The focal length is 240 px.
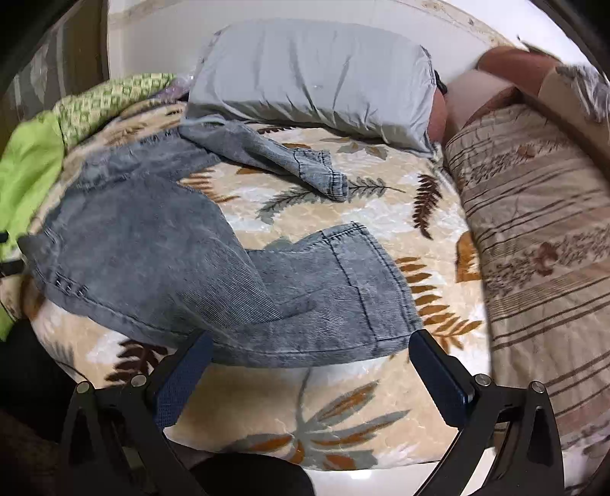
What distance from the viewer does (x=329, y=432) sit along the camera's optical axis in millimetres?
167

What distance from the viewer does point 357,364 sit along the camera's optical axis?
203 mm

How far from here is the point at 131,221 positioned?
0.807 ft

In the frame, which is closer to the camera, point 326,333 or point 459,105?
point 326,333

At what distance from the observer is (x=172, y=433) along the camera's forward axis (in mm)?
141

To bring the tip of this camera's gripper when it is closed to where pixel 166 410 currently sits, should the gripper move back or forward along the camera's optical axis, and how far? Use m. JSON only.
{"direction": "back", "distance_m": 0.071}

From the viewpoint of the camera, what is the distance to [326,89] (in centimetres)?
41.8

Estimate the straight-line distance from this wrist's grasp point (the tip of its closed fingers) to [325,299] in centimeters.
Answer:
7.7

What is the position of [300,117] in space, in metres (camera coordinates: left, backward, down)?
(0.021, -0.464, -0.325)

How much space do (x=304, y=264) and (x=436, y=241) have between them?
21.6 cm

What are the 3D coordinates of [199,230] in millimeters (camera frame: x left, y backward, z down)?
(118, -232, -32)

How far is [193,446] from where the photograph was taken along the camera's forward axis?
138mm

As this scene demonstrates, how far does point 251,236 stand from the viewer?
0.28 metres

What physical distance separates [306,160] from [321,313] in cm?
25.6

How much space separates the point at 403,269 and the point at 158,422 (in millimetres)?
286

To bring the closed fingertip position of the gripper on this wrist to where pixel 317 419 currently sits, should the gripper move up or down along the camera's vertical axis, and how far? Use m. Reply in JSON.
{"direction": "down", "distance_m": 0.103}

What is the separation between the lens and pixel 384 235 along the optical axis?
0.31 metres

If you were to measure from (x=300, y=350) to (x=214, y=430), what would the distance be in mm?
112

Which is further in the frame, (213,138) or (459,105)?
(459,105)

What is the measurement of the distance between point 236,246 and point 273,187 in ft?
0.53

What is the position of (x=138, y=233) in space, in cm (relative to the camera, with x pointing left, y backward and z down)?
(21.7, -23.9, -3.5)

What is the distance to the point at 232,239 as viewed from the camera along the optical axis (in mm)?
226

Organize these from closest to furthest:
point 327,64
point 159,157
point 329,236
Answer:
point 329,236
point 159,157
point 327,64

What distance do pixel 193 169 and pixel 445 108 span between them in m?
0.76

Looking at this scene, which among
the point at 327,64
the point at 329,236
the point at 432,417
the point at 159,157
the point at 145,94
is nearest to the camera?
the point at 432,417

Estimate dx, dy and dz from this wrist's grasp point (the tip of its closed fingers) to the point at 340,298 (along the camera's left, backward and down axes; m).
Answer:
(-0.027, -0.086, -0.001)

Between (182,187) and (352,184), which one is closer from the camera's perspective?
(182,187)
